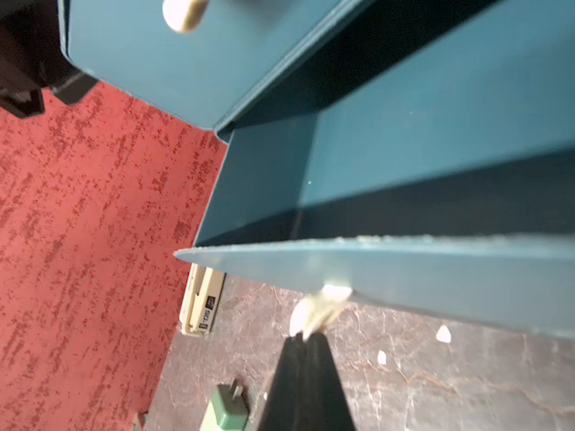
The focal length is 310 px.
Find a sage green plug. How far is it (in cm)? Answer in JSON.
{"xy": [225, 425], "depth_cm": 28.7}
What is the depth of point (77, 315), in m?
0.531
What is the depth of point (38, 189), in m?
0.529
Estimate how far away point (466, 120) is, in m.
0.103
